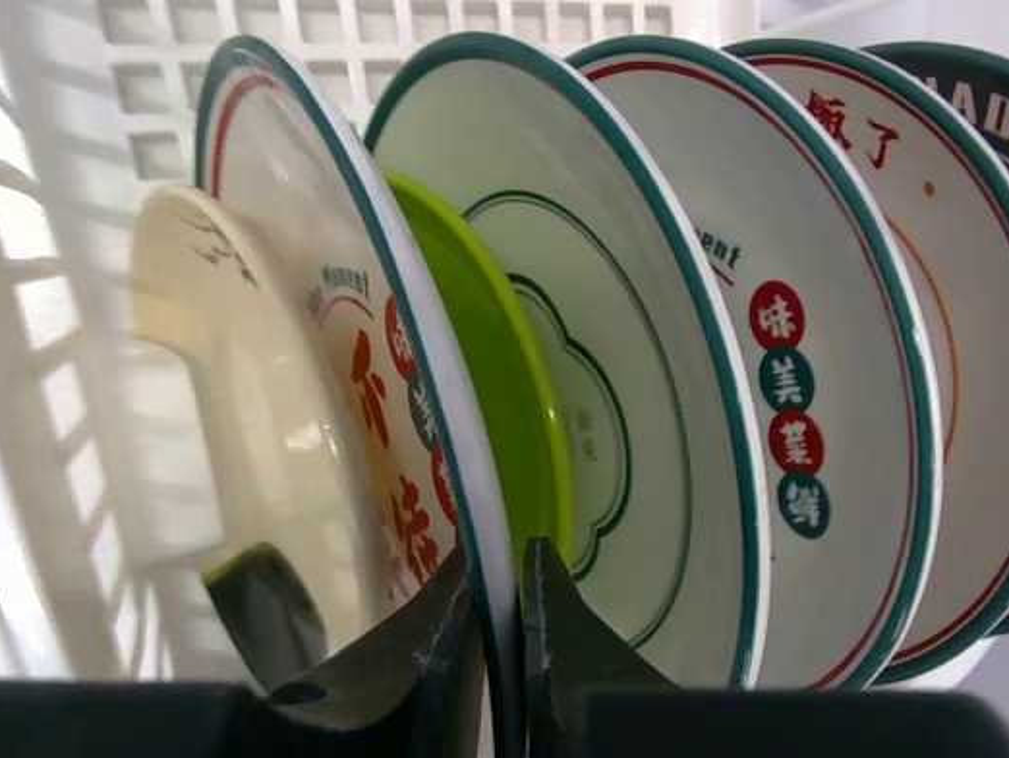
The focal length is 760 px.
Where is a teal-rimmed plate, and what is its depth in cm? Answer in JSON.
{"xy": [797, 242], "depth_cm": 17.2}
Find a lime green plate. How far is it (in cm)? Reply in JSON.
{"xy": [513, 385], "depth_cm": 17.2}
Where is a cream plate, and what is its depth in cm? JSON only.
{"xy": [955, 211], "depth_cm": 18.0}
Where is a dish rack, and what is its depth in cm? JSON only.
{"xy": [49, 107], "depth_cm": 23.4}
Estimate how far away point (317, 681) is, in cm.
7.8
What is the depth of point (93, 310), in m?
0.251
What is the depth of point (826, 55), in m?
0.192
